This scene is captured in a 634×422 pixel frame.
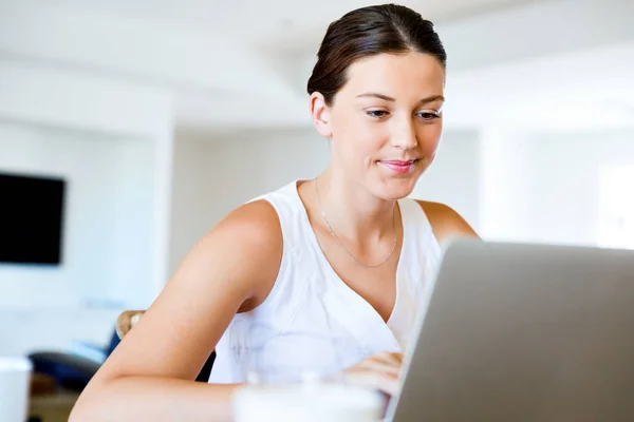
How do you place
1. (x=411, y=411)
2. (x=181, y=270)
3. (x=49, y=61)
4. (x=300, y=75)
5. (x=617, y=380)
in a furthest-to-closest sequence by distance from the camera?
1. (x=300, y=75)
2. (x=49, y=61)
3. (x=181, y=270)
4. (x=617, y=380)
5. (x=411, y=411)

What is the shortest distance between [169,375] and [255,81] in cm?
667

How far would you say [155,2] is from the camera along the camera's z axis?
6.16 meters

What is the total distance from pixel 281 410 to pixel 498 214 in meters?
8.58

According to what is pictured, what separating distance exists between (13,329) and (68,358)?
3.27 m

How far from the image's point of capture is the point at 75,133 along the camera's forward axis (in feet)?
22.9

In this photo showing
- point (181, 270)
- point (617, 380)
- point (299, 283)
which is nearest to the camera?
point (617, 380)

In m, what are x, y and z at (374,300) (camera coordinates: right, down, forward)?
(0.09, 0.14, 1.35)

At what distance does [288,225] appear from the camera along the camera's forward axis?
4.35 ft

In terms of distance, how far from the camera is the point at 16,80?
6.35 m

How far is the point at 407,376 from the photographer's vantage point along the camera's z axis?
1.96 ft

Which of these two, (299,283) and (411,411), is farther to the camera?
(299,283)

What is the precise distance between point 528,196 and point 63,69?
16.5 feet

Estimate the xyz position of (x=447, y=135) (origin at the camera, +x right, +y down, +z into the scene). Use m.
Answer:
(1.37, -0.80, 8.84)

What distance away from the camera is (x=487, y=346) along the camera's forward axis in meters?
0.63

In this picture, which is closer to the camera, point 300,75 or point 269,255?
point 269,255

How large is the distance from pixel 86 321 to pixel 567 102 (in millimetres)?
4594

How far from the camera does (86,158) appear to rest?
707 centimetres

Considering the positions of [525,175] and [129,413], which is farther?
[525,175]

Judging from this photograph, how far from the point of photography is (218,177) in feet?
32.7

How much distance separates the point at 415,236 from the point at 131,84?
5950 millimetres

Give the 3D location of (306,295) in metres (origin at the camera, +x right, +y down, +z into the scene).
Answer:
(-0.02, 0.13, 1.29)

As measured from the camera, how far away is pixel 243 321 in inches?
50.8
